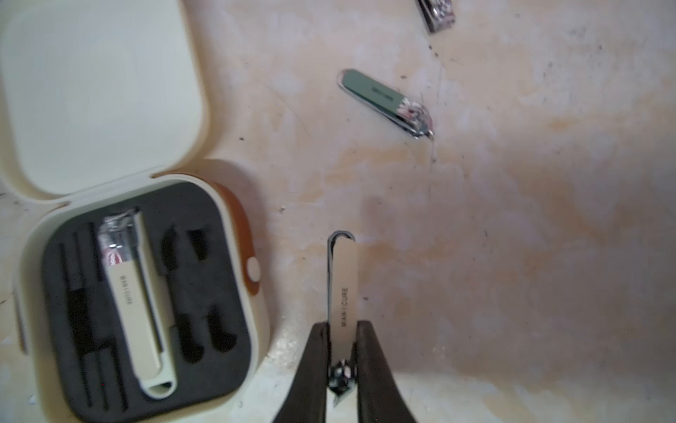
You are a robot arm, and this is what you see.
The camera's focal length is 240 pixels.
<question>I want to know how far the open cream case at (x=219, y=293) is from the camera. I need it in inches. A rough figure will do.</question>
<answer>Maybe 5 inches.</answer>
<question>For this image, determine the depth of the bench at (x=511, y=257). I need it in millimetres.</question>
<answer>It's 131 millimetres away.</answer>
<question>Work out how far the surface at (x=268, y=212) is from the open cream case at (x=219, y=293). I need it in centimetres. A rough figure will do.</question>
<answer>That's roughly 5 centimetres.</answer>
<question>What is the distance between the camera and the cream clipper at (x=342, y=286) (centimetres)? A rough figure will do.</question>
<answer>About 10 centimetres.</answer>
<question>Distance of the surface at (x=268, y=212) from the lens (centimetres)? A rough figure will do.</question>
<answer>14 centimetres from the camera.</answer>
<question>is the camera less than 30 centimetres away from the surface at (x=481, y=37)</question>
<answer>Yes.</answer>
